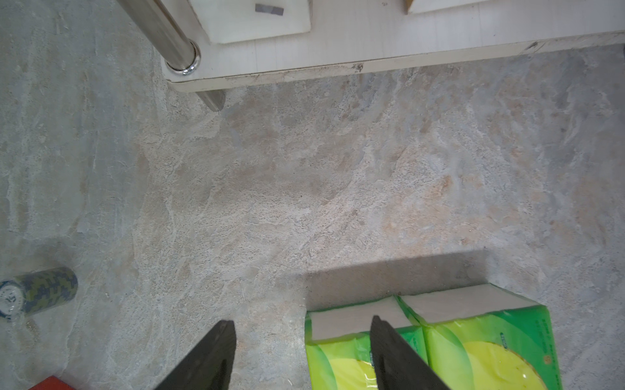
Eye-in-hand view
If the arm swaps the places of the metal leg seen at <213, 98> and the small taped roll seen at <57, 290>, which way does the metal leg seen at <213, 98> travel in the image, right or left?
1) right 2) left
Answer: 2) left
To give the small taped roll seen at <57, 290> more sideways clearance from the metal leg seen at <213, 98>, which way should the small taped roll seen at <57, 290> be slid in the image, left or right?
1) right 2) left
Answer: 2) left
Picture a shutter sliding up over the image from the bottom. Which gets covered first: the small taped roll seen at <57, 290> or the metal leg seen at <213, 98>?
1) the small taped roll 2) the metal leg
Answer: 1) the small taped roll
